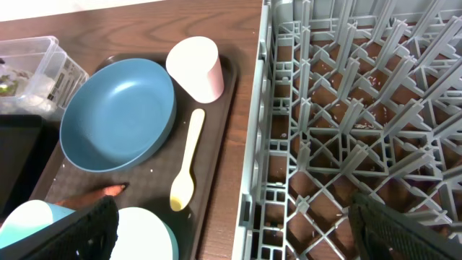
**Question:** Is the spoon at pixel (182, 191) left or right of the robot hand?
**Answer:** Left.

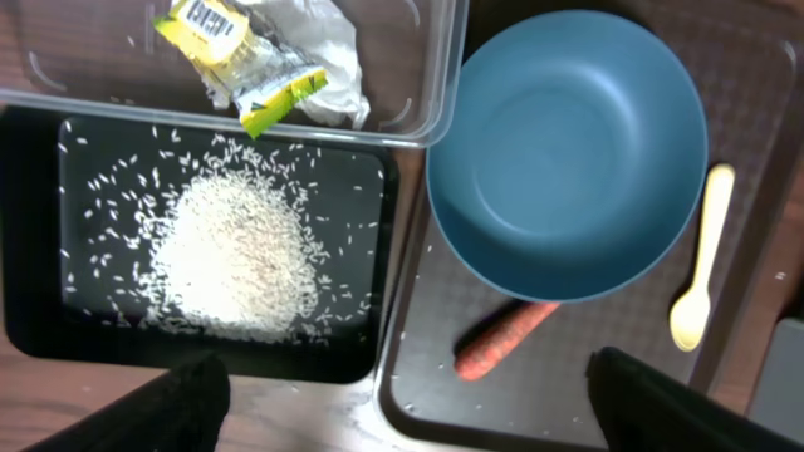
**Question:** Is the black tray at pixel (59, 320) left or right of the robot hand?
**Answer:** Left.

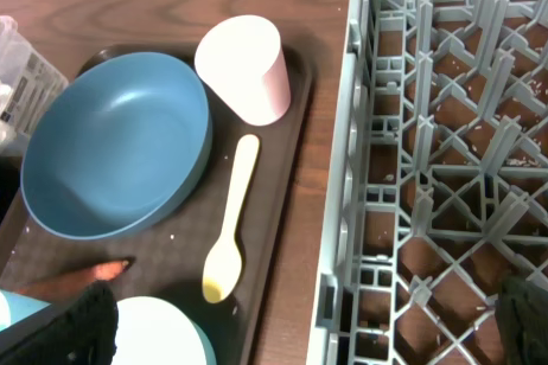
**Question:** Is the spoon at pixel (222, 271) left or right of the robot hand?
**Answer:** Left.

